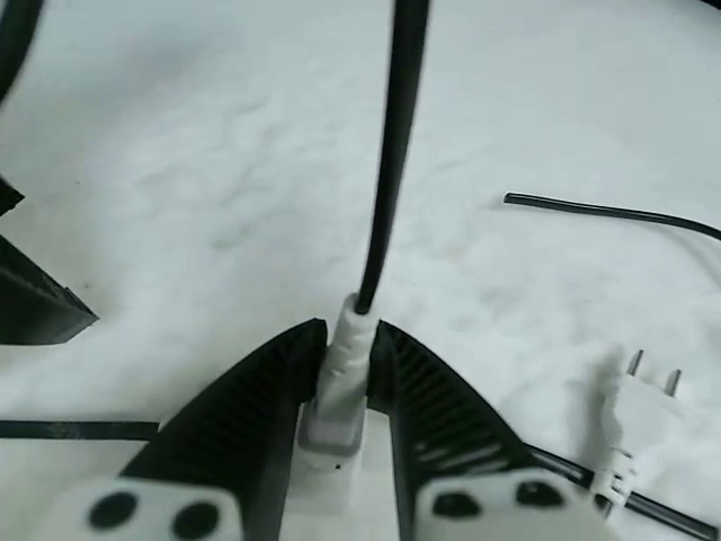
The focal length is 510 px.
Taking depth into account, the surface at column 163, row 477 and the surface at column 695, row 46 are 35.8 cm apart.
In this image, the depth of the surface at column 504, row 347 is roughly 17.8 cm.
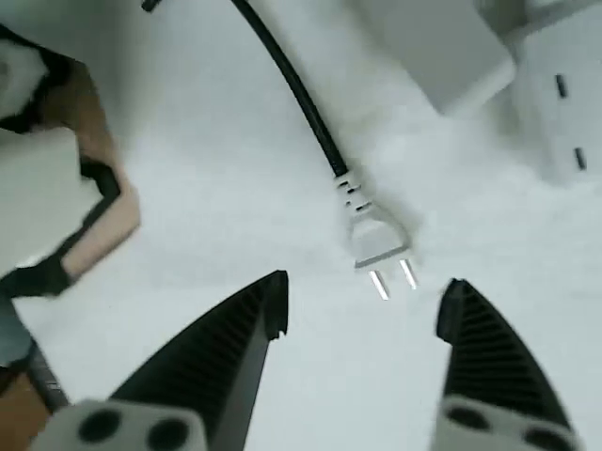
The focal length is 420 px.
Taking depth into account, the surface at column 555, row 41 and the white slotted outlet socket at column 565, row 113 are 2.1 cm apart.
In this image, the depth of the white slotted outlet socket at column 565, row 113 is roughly 12.7 cm.
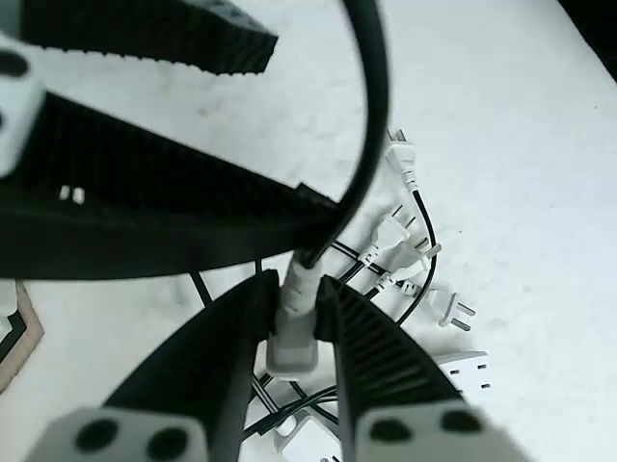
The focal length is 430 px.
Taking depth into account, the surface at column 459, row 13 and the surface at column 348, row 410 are 39.3 cm apart.
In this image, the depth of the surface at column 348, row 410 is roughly 8.4 cm.
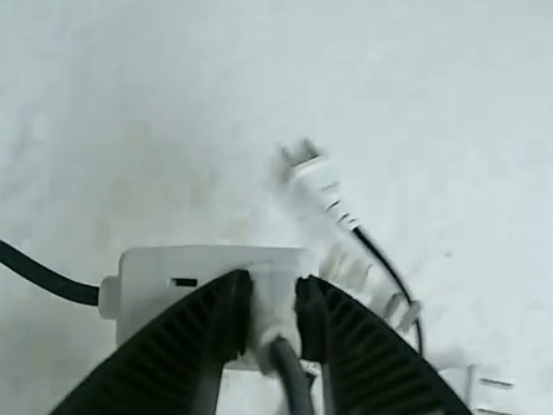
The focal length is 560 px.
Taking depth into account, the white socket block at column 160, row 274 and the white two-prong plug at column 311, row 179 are 12.7 cm apart.
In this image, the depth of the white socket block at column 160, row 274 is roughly 14.5 cm.
